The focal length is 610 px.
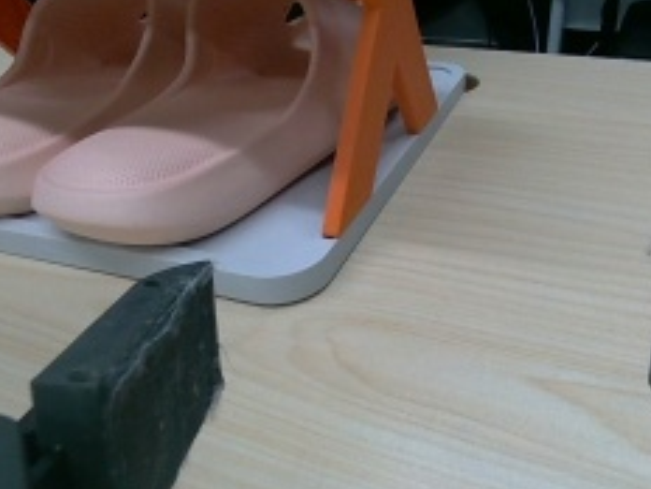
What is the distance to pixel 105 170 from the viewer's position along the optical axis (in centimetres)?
23.9

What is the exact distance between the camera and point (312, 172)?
28.8cm

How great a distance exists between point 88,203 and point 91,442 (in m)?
0.181

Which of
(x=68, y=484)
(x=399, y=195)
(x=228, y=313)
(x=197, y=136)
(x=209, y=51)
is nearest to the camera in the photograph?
(x=68, y=484)

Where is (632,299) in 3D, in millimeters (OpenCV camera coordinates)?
(111, 20, 211)

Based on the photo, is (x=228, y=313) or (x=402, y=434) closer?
(x=402, y=434)

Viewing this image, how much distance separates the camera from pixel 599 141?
32.1 centimetres

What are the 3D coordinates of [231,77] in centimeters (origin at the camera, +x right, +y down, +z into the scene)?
(-5.0, -9.0, 33.9)

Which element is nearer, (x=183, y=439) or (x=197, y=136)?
(x=183, y=439)

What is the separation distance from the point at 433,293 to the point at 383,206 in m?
0.068

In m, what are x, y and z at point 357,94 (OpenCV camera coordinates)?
(0.013, -0.058, 0.236)

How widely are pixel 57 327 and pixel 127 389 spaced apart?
17.8 centimetres

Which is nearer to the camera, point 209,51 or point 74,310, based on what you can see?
point 74,310

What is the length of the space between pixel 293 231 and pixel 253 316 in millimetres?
40

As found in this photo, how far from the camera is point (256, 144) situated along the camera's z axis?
25.6cm

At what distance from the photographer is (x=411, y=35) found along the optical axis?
0.902 feet

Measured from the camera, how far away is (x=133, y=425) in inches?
2.75

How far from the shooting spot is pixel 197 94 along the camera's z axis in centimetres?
31.3

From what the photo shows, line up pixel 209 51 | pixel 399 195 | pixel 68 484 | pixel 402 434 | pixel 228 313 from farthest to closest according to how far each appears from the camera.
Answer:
pixel 209 51 > pixel 399 195 > pixel 228 313 > pixel 402 434 > pixel 68 484

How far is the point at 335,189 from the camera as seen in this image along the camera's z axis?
9.27 inches

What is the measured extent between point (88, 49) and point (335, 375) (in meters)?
0.280

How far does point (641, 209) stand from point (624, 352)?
0.318 feet

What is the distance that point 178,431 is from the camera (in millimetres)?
83
